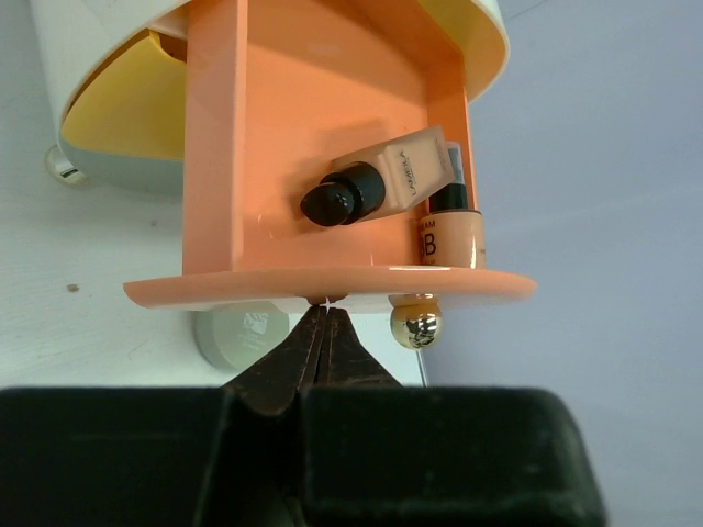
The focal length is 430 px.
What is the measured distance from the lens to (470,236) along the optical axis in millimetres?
219

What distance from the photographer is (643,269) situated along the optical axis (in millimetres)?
473

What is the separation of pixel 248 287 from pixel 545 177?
0.501 metres

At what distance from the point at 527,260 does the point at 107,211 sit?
0.468 m

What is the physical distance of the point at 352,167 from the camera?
18.0 centimetres

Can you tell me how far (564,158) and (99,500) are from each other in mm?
568

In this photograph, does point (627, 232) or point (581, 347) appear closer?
point (627, 232)

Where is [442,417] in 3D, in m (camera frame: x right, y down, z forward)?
(0.008, 0.011, 0.033)

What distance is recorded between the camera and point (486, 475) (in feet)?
0.099

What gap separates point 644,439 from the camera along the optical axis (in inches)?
19.48

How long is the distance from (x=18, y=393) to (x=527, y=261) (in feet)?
1.874

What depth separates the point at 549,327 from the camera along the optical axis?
0.538 metres

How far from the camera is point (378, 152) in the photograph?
18.5cm

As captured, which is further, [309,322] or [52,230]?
[52,230]

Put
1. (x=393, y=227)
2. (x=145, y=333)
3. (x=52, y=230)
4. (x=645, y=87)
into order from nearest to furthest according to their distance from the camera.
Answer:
(x=393, y=227) → (x=52, y=230) → (x=145, y=333) → (x=645, y=87)

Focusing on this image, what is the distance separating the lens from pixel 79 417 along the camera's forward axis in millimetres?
33

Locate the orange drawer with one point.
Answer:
(221, 165)

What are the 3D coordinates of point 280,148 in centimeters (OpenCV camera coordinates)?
(-2.6, -4.9, 17.8)
